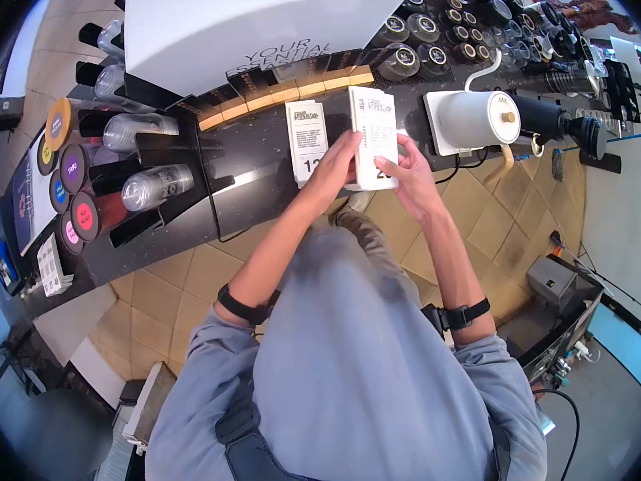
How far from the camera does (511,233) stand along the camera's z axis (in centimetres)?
167.2

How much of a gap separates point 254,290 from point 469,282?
0.333 metres

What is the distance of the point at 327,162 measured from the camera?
0.318m

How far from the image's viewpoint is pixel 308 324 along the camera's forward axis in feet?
0.953

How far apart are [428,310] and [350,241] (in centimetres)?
20.9

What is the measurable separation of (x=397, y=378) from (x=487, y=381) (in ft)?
0.486

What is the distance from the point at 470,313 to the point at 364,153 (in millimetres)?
305

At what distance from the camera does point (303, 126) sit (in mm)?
439

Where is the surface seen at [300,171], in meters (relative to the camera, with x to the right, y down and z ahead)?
(-0.036, -0.127, 0.441)

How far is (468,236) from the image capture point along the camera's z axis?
1687 millimetres

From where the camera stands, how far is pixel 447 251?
352 millimetres

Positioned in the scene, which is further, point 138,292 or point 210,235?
point 138,292

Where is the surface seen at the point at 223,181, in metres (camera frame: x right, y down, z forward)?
(-0.228, -0.139, 0.537)

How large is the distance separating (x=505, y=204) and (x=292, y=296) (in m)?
1.948

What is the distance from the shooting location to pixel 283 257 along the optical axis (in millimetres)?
355

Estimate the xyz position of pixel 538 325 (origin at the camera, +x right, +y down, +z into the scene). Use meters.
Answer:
(1.966, 0.762, 1.477)

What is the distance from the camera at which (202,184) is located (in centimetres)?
45.5

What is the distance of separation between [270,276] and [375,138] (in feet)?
0.853

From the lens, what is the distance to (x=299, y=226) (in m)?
0.346
